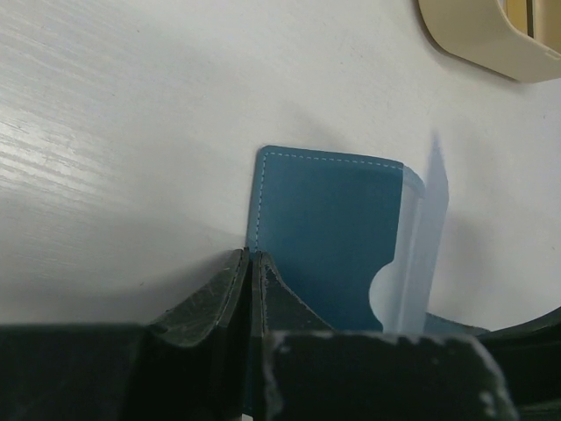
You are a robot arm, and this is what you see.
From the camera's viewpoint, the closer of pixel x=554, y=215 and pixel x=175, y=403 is pixel x=175, y=403.
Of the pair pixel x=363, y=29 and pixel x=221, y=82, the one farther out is pixel x=363, y=29.
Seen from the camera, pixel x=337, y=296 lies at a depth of 16.9 cm.
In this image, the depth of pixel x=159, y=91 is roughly 13.1 cm.
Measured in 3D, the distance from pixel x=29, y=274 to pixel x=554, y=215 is 43.8 cm.
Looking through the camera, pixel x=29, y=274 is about 10.7 cm away.
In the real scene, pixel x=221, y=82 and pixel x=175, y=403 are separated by 12.3 cm, point to point.
